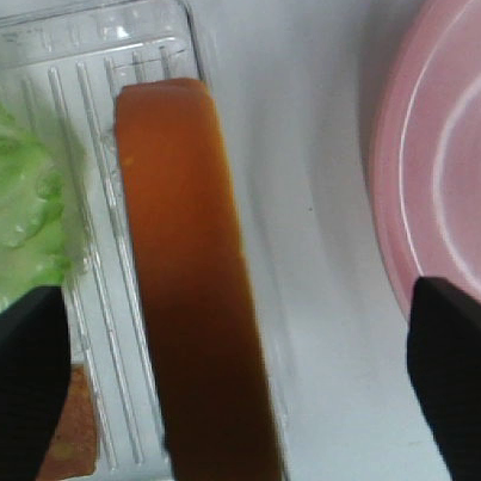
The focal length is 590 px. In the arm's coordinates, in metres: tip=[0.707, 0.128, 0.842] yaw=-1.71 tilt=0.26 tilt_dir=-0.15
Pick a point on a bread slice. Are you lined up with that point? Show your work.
Bread slice: at (195, 302)
Going straight down, the gripper lands at: (233, 323)
Offset right in the image ≈ -0.007 m
Offset up in the image ≈ 0.013 m
Image right, in the arm's axes = (cos(yaw), sin(yaw)) = (cos(-1.71), sin(-1.71)) = (-0.139, -0.990)
Image up, in the arm's axes = (-sin(yaw), cos(yaw)) = (0.990, -0.139)
Move = offset right × image right + offset up × image up = -0.007 × (-0.139, -0.990) + 0.013 × (0.990, -0.139) = (0.014, 0.005) m
Goal = tip + move = (0.707, 0.128) + (0.014, 0.005) = (0.721, 0.133) m
Length of the move = √(0.014² + 0.005²) = 0.015 m
Lined up (within 0.02 m)? 0.015 < 0.02, so yes
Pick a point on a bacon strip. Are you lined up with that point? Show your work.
Bacon strip: at (75, 441)
Going straight down, the gripper lands at: (233, 323)
Offset right in the image ≈ -0.058 m
Offset up in the image ≈ -0.087 m
Image right, in the arm's axes = (cos(yaw), sin(yaw)) = (cos(-1.71), sin(-1.71)) = (-0.139, -0.990)
Image up, in the arm's axes = (-sin(yaw), cos(yaw)) = (0.990, -0.139)
Move = offset right × image right + offset up × image up = -0.058 × (-0.139, -0.990) + (-0.087) × (0.990, -0.139) = (-0.078, 0.070) m
Goal = tip + move = (0.707, 0.128) + (-0.078, 0.070) = (0.629, 0.198) m
Length of the move = √((-0.078)² + 0.070²) = 0.105 m
Lined up (within 0.02 m)? 0.105 ≥ 0.02, so no
